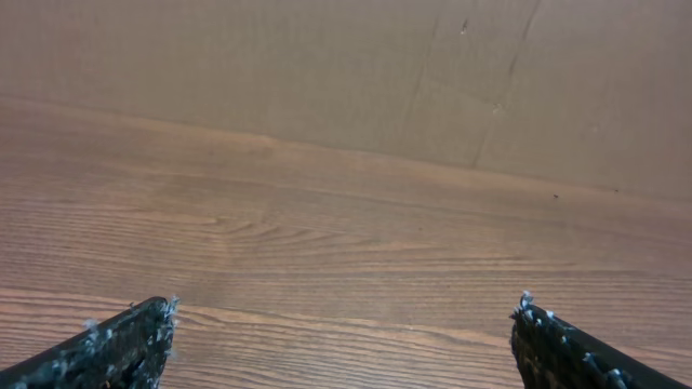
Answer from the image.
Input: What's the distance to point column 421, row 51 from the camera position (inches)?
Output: Depth: 21.9 inches.
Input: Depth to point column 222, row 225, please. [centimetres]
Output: Its depth is about 38.2 centimetres.
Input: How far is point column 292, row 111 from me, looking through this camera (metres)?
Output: The depth is 0.593 metres.
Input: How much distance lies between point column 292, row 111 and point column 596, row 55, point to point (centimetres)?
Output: Estimated: 50.8 centimetres.
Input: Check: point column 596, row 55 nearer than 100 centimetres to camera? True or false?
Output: True.
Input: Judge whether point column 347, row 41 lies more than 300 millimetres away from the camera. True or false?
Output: True.
